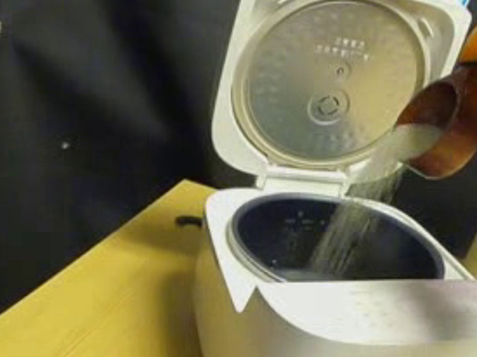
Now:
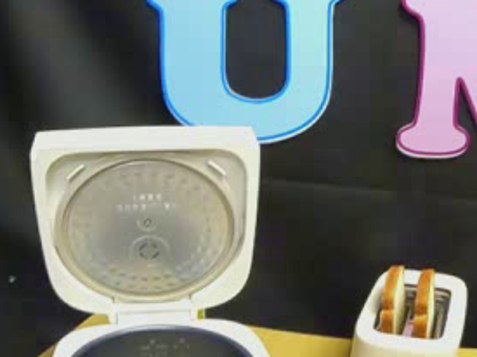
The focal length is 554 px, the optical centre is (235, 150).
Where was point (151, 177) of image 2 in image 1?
[362, 21]
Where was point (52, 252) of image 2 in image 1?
[226, 91]
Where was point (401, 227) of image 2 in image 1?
out of view
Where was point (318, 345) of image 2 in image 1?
hidden
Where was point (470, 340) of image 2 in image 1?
out of view
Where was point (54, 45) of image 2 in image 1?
out of view
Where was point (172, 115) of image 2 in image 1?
out of view
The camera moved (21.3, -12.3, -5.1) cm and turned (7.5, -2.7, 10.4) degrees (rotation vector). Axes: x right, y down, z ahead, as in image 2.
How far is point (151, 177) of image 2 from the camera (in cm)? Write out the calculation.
Same point in image 1: (362, 21)
Lens distortion: too large to triangulate
Depth by eye ≈ 56.9 cm
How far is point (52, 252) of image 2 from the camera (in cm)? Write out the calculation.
Same point in image 1: (226, 91)
Lens distortion: too large to triangulate
Depth by eye ≈ 58.2 cm
